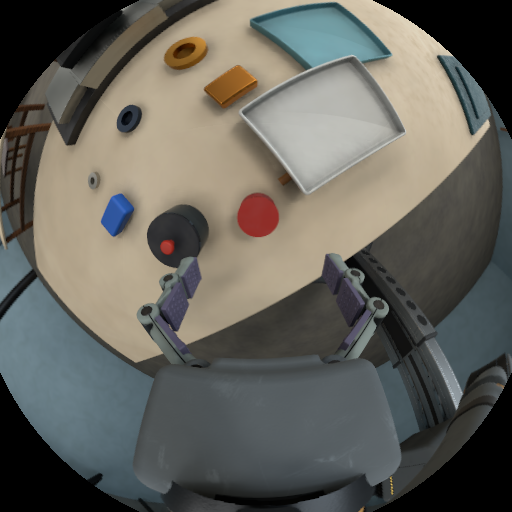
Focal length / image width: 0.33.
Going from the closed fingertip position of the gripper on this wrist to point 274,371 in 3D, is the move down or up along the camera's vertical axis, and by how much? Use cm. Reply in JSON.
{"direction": "down", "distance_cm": 2.8}

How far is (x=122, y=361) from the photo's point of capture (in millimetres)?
2779

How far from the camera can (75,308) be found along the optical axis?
21.68 inches

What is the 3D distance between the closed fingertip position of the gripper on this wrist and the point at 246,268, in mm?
248

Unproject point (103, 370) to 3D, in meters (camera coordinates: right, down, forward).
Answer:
(-3.649, 2.740, 2.177)

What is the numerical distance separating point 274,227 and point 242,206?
64 millimetres

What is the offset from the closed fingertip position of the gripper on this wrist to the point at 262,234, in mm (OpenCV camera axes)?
(6, -45, 150)

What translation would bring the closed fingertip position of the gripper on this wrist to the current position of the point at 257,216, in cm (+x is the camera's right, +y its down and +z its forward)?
(-0.2, -7.3, 13.4)

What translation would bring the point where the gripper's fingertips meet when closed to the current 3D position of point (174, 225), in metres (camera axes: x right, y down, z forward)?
(-0.143, -0.060, 0.121)

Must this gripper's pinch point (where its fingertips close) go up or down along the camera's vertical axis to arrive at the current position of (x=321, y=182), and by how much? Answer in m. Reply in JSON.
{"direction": "up", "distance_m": 0.129}

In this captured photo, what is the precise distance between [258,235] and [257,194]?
0.251 ft

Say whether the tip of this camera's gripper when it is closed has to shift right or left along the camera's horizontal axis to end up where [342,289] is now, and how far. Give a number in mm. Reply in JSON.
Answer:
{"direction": "right", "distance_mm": 54}

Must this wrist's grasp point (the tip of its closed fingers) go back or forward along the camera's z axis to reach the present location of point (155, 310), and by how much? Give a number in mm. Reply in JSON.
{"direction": "back", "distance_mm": 59}

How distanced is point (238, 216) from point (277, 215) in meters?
0.06

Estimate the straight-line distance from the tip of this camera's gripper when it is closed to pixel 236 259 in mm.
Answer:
239

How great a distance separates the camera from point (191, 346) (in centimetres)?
194.3

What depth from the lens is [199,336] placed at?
0.54 m

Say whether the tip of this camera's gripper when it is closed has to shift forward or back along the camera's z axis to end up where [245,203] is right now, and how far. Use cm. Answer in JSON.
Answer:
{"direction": "forward", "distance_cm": 12.3}

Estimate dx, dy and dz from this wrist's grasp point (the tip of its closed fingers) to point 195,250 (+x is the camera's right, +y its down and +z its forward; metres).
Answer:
(-0.111, -0.018, 0.145)

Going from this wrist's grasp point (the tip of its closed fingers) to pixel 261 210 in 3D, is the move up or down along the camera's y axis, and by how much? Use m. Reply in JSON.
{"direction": "up", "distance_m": 0.082}
